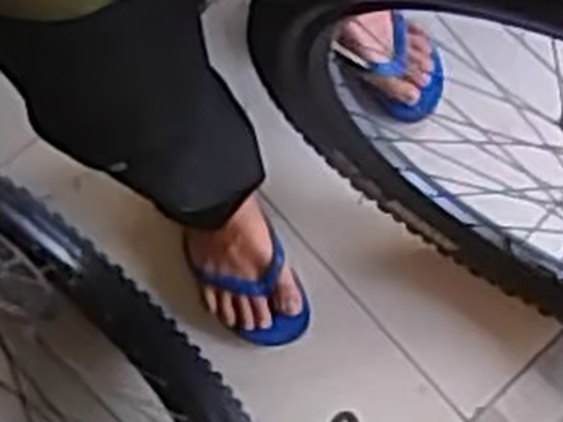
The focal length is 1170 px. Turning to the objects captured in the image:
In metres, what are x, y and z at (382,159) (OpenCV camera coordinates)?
(0.109, -0.055, 1.256)

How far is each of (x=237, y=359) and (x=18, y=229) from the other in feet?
0.92

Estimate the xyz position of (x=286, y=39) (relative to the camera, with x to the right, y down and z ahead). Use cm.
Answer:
(0.5, -15.7, 106.7)

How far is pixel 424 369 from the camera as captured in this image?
1373 mm

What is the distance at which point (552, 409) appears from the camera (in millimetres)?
1360

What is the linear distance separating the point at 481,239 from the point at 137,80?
25.01 inches

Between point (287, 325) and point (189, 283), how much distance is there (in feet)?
0.41

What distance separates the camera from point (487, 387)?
4.484 feet

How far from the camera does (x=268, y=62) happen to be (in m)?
1.11

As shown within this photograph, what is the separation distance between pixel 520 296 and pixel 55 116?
2.277 ft

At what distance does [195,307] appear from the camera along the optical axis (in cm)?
136.4

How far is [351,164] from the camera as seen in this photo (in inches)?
49.51

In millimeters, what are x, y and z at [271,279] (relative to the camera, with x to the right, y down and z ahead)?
(-10, 79, 1364)

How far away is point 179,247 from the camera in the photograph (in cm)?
139.8

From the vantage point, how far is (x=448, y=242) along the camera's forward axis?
4.403 ft

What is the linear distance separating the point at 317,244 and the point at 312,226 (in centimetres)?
2.2

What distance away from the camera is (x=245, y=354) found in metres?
1.34
